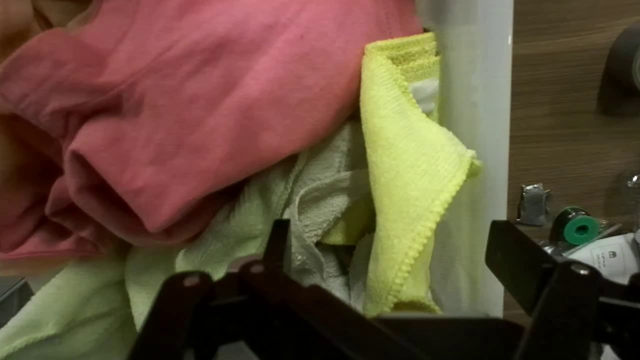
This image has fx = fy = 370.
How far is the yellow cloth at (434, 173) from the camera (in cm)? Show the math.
True span: about 4.0 cm
Opposite edges: (369, 175), (470, 173)
Span in the image = sqrt((470 - 369)^2 + (175 - 173)^2) = 101 px
Distance from the camera = focal length * true span / span in the image = 370 * 4.0 / 101 = 14.7 cm
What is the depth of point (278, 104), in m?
0.15
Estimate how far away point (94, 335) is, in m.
0.21
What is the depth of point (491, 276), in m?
0.19
